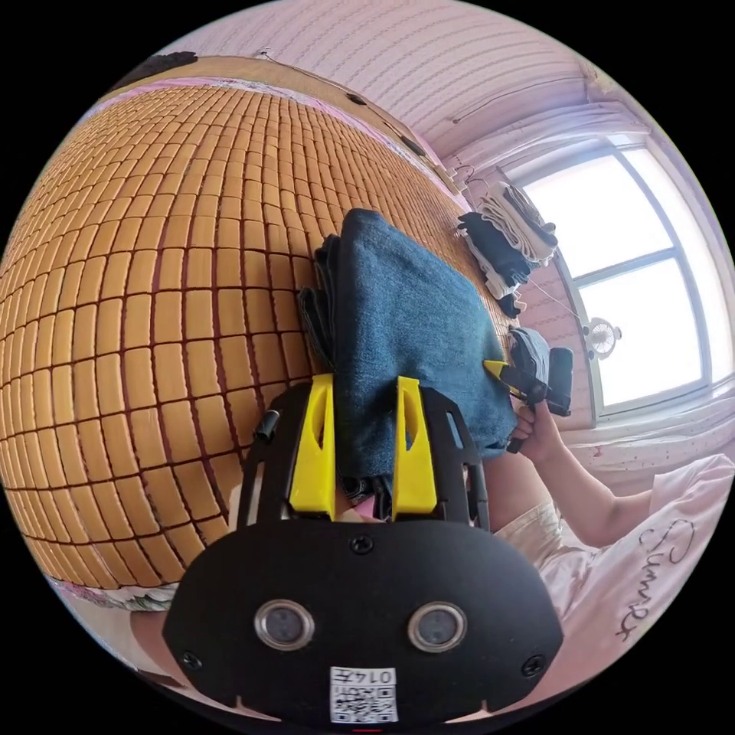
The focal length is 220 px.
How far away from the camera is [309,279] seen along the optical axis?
0.759 ft

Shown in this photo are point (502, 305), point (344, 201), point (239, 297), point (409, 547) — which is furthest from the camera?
point (502, 305)

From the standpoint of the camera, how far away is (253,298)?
0.604 feet

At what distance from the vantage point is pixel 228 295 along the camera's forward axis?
16.9 centimetres

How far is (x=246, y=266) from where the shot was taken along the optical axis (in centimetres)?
18.5

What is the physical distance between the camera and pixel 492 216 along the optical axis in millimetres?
588

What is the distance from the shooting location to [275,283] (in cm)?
20.2

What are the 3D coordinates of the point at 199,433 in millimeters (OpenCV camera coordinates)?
(-132, 45, 132)

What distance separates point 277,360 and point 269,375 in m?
0.016

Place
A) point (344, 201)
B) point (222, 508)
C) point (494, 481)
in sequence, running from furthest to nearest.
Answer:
1. point (494, 481)
2. point (344, 201)
3. point (222, 508)

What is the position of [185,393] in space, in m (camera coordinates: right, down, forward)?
(-0.144, 0.014, 0.131)

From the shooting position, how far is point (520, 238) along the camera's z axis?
0.569m

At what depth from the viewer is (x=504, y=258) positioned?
0.640 m

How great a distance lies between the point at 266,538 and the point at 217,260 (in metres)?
0.233

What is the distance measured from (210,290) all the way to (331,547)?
0.707 ft

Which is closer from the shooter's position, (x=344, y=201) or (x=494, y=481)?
(x=344, y=201)

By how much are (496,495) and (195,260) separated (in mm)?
673

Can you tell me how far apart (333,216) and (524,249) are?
722 mm

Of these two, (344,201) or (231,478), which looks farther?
(344,201)

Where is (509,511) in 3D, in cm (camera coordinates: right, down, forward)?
(31.5, 30.6, 36.8)

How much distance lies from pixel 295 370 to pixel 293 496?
0.500 ft

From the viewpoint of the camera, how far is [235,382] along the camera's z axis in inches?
6.33

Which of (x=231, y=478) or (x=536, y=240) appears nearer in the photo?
(x=231, y=478)
